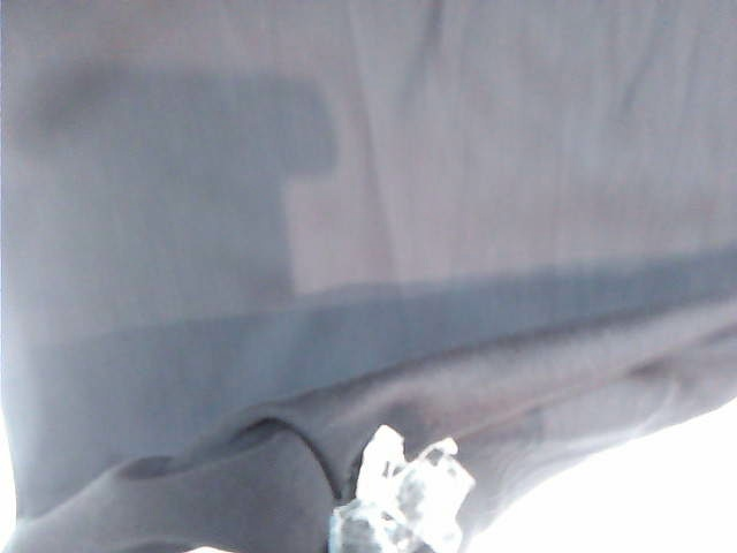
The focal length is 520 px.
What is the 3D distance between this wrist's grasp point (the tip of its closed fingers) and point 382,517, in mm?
61

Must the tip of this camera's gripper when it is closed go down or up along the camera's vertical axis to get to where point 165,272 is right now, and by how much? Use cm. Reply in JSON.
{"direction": "up", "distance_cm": 4.0}

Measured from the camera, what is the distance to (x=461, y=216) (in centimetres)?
19.9

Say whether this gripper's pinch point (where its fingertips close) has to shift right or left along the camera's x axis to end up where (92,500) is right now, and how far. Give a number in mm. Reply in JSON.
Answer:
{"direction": "left", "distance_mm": 64}

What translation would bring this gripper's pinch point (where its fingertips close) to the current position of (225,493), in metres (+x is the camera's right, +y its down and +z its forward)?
(-0.030, 0.017, 0.039)

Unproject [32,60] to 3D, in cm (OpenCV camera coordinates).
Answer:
(-9.0, -5.7, 13.6)

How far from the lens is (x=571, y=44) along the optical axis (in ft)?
0.723

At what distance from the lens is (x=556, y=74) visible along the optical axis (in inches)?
8.57

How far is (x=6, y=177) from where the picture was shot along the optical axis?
0.135m

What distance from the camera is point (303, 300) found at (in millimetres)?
175

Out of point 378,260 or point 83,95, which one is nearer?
point 83,95

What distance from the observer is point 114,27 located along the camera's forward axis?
0.145 meters

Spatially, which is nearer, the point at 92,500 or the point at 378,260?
the point at 92,500

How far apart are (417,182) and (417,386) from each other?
74 millimetres

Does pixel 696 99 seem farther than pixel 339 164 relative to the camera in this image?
Yes

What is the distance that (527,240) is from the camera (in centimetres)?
21.5

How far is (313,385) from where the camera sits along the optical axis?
178 mm

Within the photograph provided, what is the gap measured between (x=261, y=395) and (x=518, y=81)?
15.5cm

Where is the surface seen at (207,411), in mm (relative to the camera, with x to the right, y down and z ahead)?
(-54, 42, 165)

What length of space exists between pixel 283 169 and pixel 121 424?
0.301ft

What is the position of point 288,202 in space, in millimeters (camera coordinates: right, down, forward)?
(-29, -24, 169)

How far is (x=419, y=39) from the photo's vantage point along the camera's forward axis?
0.188m

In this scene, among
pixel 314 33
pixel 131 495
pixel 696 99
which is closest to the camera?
pixel 131 495

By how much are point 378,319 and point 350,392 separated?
0.124 feet

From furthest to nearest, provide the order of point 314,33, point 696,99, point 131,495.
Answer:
point 696,99
point 314,33
point 131,495

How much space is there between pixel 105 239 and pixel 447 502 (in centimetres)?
12.7

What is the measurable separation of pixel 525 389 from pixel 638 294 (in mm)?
94
